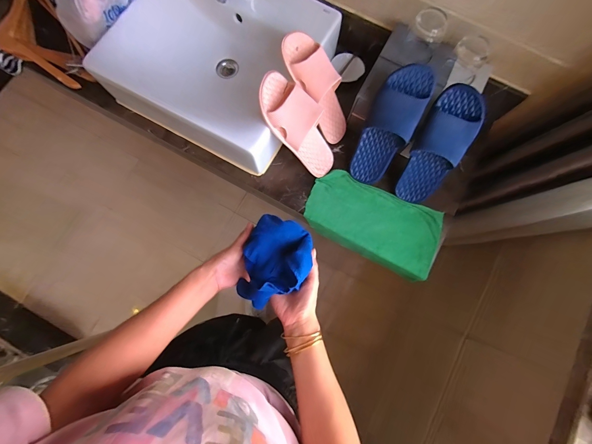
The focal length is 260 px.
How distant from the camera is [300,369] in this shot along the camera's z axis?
0.368 metres

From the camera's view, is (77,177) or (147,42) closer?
(147,42)

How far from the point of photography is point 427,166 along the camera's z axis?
61.7 centimetres

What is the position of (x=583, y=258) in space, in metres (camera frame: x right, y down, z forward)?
(0.593, 0.075, 0.533)

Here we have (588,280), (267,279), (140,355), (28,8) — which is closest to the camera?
(140,355)

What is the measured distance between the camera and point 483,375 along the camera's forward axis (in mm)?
627

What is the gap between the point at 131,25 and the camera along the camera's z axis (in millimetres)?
655

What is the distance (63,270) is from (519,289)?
185.3 centimetres

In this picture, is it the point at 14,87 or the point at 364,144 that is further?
the point at 14,87

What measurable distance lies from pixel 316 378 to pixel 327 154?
0.515 meters

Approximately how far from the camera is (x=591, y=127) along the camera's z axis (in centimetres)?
51.7

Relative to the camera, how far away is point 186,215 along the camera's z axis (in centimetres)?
141.9

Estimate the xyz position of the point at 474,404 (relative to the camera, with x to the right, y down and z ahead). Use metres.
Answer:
(0.423, 0.433, 0.611)

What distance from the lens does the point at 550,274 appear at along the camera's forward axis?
1.941 feet

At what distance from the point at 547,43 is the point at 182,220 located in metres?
1.503

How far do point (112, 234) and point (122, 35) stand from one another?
1035mm

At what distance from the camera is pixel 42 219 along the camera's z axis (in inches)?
58.12

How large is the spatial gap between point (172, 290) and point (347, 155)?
553 millimetres

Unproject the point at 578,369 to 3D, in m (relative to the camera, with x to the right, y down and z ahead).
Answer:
(0.481, 0.251, 0.438)

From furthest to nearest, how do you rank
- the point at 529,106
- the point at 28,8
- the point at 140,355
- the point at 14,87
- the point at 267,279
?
the point at 14,87 → the point at 28,8 → the point at 529,106 → the point at 267,279 → the point at 140,355

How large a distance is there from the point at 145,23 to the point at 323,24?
1.513ft

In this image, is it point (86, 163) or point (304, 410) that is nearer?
point (304, 410)

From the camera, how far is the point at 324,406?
0.338 metres
